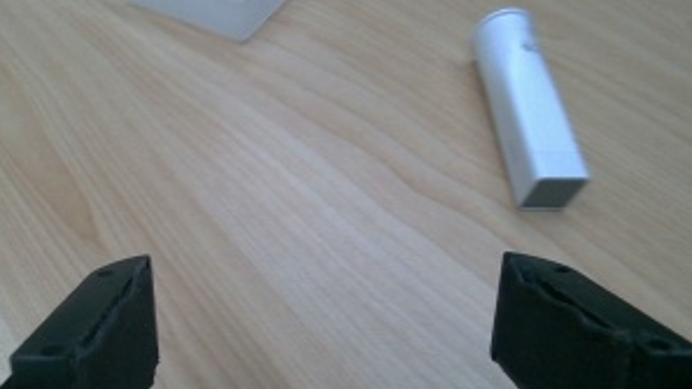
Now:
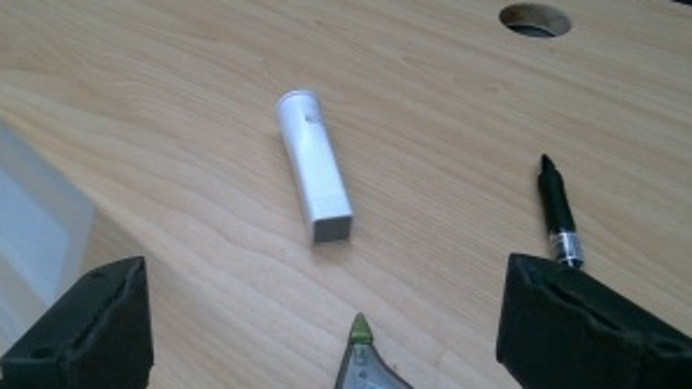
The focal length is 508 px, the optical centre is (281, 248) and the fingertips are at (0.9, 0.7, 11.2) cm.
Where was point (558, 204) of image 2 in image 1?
out of view
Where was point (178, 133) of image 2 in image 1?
[340, 45]
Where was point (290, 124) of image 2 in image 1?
[497, 51]
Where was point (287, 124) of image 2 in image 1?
[494, 51]
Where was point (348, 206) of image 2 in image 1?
[581, 166]
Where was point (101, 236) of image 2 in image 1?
[251, 158]
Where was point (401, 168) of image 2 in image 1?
[624, 128]
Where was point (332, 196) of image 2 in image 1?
[558, 151]
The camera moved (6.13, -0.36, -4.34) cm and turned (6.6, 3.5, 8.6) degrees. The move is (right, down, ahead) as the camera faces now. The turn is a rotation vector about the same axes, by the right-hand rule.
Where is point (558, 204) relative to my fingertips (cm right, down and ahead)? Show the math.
In image 1: out of view, so can't triangulate
Depth by eye ≈ 24.2 cm
Right of the camera = (x - centre x) · depth / focal length = (558 - 281) · 24.2 / 508 = 13.2 cm
Down from the camera = (y - centre y) · depth / focal length = (204 - 248) · 24.2 / 508 = -2.1 cm
Offset = (right, down, depth) - fingertips = (13.2, -2.1, 24.2) - (0.9, 0.7, 11.2) = (12.3, -2.8, 13.0) cm
Between the fingers? no
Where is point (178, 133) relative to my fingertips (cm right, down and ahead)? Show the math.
In image 1: (340, 45)
Lens distortion: small
With the camera's turn undone = (340, 45) rotated by (-6.6, -3.5, -8.6) degrees = (282, 107)
Disparity in x = 282 - 178 = 104 px
Pixels from centre = 282 - 281 = 1 px
Depth = (focal length · move right - pixels from centre · move ahead) / disparity = (508 · 6.13 - 1 · (-4.34)) / 104 = (3114.04 - (-4.34)) / 104 = 3118.38 / 104 = 30.0 cm
Right of the camera = (x - centre x) · depth / focal length = (178 - 281) · 30.0 / 508 = -6.1 cm
Down from the camera = (y - centre y) · depth / focal length = (133 - 248) · 30.0 / 508 = -6.8 cm
Offset = (right, down, depth) - fingertips = (-6.1, -6.8, 30.0) - (0.9, 0.7, 11.2) = (-7.0, -7.5, 18.8) cm
Between the fingers? no
